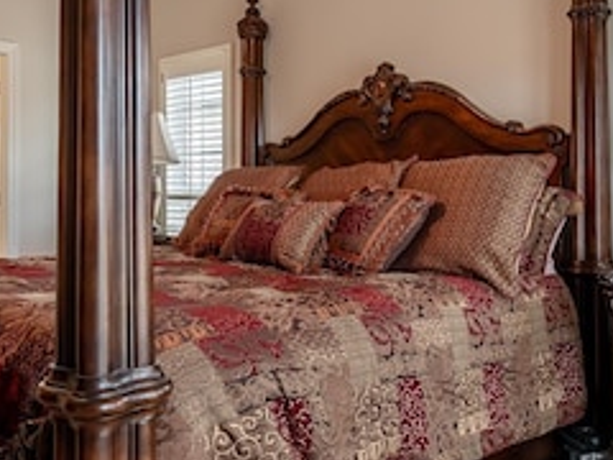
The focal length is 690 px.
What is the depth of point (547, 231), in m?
2.584
